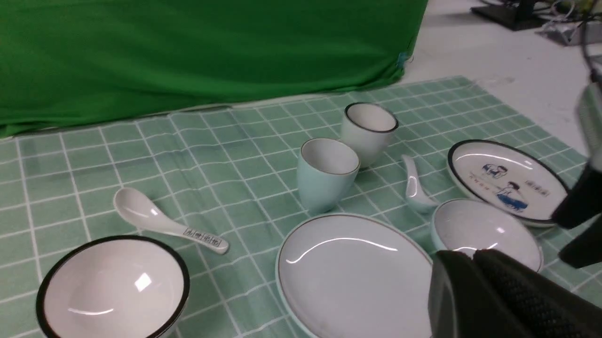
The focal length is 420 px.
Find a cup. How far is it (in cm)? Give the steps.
Position in the image: (329, 160)
Opposite edges: (296, 173), (354, 178)
Apparent size = √((354 − 296)² + (178 − 173)²) = 58 px
Real size ≈ 6.8 cm
Distance from the camera = focal length × real size / apparent size = 420 × 6.8 / 58 = 49.2 cm
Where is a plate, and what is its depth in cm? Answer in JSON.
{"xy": [354, 268], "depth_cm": 46.3}
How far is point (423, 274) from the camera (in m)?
0.47
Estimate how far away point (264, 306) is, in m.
0.41
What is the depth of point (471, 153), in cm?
69.3
